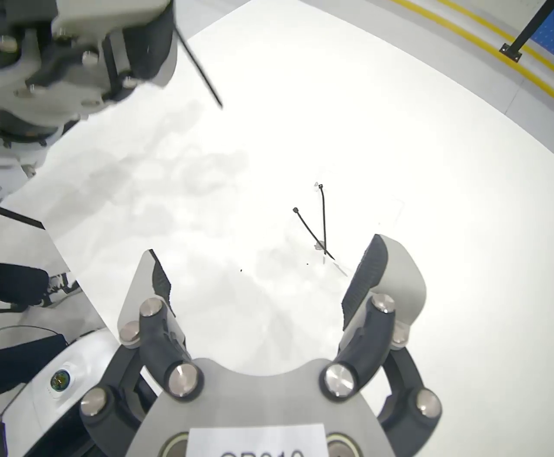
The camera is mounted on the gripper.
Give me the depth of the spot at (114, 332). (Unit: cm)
22.6 cm.
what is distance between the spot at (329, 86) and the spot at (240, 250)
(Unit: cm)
I get 28.1 cm.
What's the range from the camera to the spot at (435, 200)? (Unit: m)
Around 0.258 m.
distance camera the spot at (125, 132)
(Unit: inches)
About 12.2 in.
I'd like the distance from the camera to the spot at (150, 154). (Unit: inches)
Estimated at 11.6 in.
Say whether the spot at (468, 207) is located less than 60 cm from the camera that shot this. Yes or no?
yes
